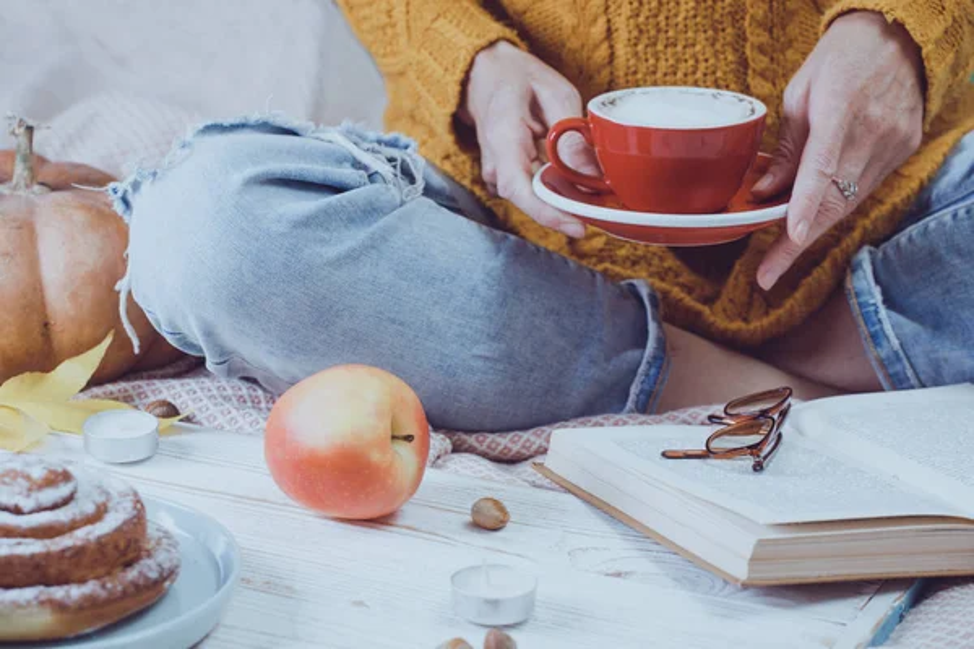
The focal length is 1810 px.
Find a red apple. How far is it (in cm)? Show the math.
Position in the image: (348, 442)
Edge pixels: (265, 440), (429, 443)
Apparent size = sqrt((429 - 265)^2 + (443 - 440)^2) = 164 px
True size ≈ 8.2 cm
Distance = focal length * true size / apparent size = 1810 * 8.2 / 164 = 90.5 cm
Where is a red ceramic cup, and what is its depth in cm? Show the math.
Position in the image: (668, 146)
Edge pixels: (547, 150), (760, 141)
Apparent size = sqrt((760 - 547)^2 + (150 - 141)^2) = 213 px
True size ≈ 11.8 cm
Distance = focal length * true size / apparent size = 1810 * 11.8 / 213 = 100.3 cm
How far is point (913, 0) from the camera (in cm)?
110.9
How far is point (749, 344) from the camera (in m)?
1.28
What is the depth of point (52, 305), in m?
1.20
